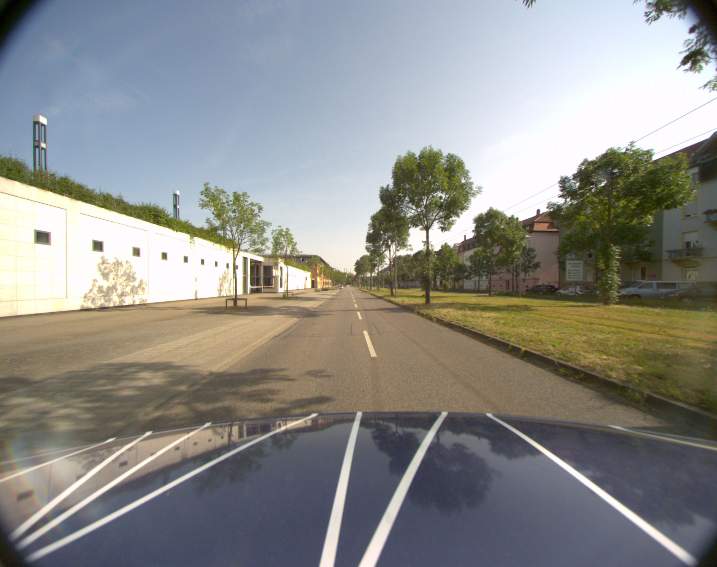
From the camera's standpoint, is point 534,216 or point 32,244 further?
point 534,216

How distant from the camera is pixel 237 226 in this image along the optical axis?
1362cm

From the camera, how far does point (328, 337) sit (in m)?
8.16

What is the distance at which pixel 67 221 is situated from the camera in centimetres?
1199

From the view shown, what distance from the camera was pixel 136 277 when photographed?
15.8 meters

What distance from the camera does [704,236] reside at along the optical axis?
85.4ft

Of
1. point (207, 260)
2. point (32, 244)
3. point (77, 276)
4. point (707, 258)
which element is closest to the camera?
point (32, 244)

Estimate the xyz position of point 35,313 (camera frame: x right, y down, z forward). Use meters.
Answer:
(-13.86, 1.14, 10.75)

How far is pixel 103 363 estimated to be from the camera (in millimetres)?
5340

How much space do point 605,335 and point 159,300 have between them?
2358cm

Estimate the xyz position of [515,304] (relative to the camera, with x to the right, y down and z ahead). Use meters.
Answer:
(11.15, 1.29, 18.02)

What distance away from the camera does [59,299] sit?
38.3 ft

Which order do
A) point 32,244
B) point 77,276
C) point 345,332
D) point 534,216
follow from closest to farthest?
point 345,332
point 32,244
point 77,276
point 534,216

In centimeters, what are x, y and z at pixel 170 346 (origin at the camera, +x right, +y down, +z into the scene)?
(-518, 165, 688)

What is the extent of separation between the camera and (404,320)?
450 inches

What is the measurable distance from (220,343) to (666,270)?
1784 inches

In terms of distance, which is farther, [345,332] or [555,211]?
[555,211]

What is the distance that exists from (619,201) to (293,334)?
18240 millimetres

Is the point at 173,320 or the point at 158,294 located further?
the point at 158,294

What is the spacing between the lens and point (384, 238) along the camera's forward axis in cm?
2578

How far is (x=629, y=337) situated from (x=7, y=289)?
21.4 metres

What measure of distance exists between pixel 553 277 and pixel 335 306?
166 feet

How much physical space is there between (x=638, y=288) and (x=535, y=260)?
97.5 ft
